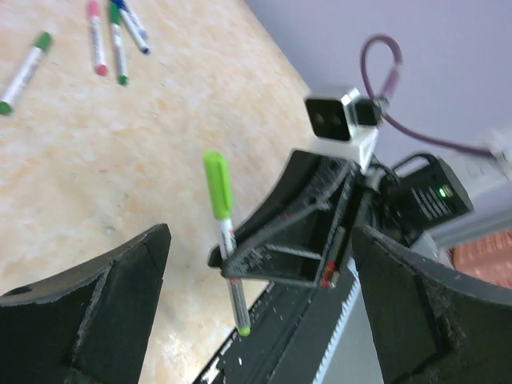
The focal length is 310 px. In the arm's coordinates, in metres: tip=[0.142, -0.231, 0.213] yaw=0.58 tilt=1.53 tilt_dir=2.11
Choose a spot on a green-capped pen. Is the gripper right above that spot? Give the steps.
Green-capped pen: at (216, 164)
Spot straight below the gripper: (130, 322)
Offset right in the image ≈ -0.020 m (as if seen from straight overhead; perspective puts the point's pixel right of the landing spot)
Offset up in the image ≈ 0.046 m
Image right, in the arm's axes = (cos(yaw), sin(yaw)) = (cos(0.58), sin(0.58)) = (0.836, 0.548)
Image up, in the arm's axes = (-sin(yaw), cos(yaw)) = (-0.548, 0.836)
Move = offset right × image right + offset up × image up = -0.020 × (0.836, 0.548) + 0.046 × (-0.548, 0.836) = (-0.042, 0.027) m
Goal = tip + move = (0.142, -0.231) + (-0.042, 0.027) = (0.100, -0.204) m
Distance to move = √((-0.042)² + 0.027²) = 0.050 m
Lined up (within 0.02 m)? 0.050 ≥ 0.02, so no
